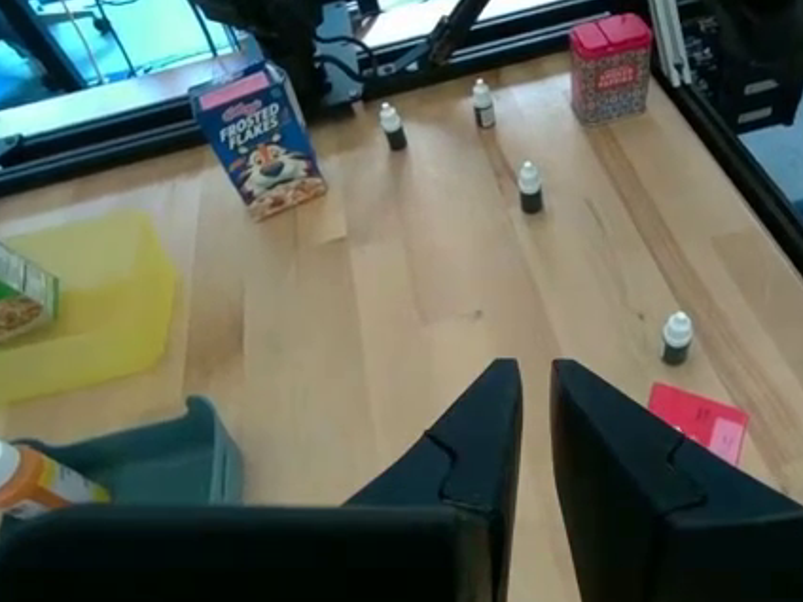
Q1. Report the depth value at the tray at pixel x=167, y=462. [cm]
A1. 42.3 cm

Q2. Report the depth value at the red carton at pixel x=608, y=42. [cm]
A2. 53.1 cm

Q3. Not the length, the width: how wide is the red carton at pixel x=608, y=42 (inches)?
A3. 2.8 in

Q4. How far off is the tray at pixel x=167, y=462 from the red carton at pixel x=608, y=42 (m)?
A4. 0.482 m

